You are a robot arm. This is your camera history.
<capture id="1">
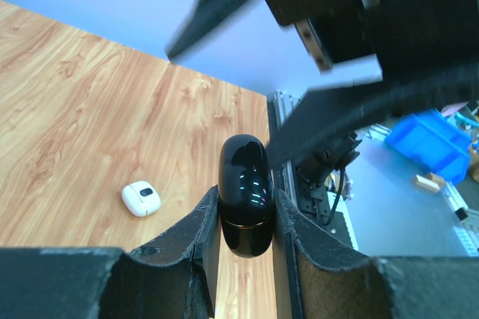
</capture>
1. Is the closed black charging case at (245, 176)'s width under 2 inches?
yes
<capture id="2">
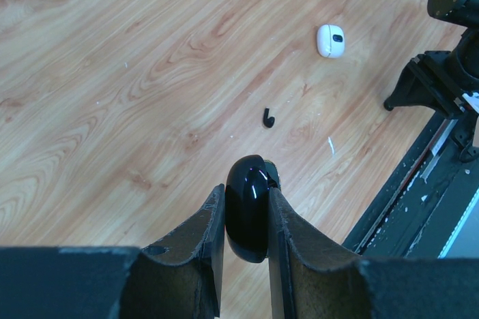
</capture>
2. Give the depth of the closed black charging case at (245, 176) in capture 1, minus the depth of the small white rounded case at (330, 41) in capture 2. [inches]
-13.7 inches
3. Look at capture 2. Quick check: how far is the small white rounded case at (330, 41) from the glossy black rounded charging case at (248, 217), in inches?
approx. 16.4 inches
